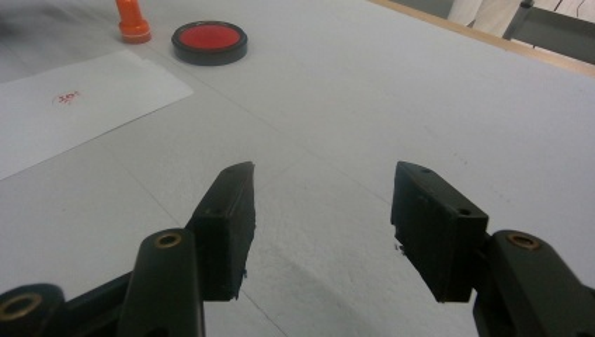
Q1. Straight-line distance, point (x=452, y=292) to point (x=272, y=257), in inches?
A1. 3.6 inches

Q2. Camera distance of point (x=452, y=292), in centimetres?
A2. 7.2 centimetres

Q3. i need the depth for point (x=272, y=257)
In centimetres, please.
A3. 14.9 centimetres

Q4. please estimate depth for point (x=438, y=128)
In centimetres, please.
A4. 23.3 centimetres

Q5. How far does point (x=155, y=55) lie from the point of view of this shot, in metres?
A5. 0.274 metres

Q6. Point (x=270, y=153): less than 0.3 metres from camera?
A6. Yep

